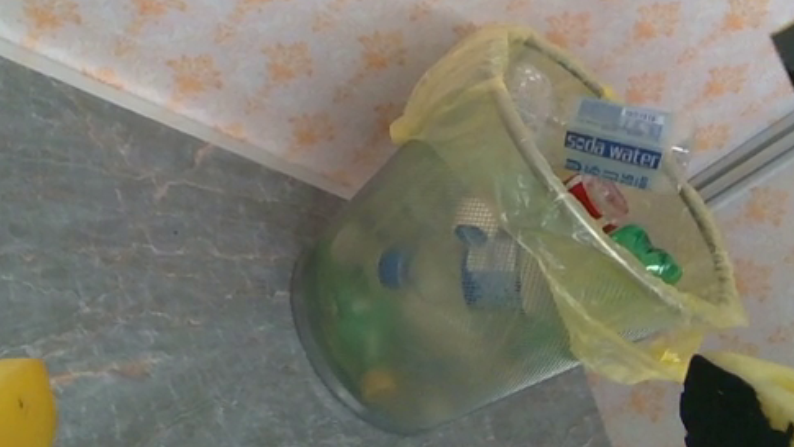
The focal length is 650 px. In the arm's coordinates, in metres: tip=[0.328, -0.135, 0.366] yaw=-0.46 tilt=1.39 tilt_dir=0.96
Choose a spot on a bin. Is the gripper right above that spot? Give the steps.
Bin: pixel (464, 280)
Where the gripper would land: below the image
Offset right in the image ≈ 0.226 m
Offset up in the image ≈ 0.240 m
Image right, in the arm's axes = (cos(yaw), sin(yaw)) = (cos(-0.46), sin(-0.46)) = (0.896, -0.444)
Image up, in the arm's axes = (-sin(yaw), cos(yaw)) = (0.444, 0.896)
Move = offset right × image right + offset up × image up = 0.226 × (0.896, -0.444) + 0.240 × (0.444, 0.896) = (0.309, 0.115) m
Target = tip + move = (0.328, -0.135) + (0.309, 0.115) = (0.637, -0.020) m
Distance to move = √(0.309² + 0.115²) = 0.330 m
Lined up (within 0.02 m)? 0.330 ≥ 0.02, so no
